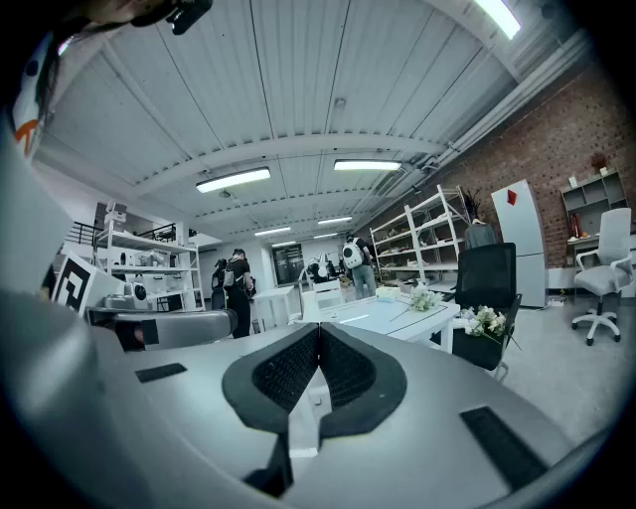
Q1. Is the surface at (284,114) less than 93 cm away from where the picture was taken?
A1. nope

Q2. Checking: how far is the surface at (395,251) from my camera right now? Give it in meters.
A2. 3.851 m

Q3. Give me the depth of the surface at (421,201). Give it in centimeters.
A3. 313.8 cm

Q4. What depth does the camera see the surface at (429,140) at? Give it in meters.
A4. 2.019 m

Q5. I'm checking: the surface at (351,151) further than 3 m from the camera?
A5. nope

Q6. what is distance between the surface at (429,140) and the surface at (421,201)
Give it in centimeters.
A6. 146.5 cm

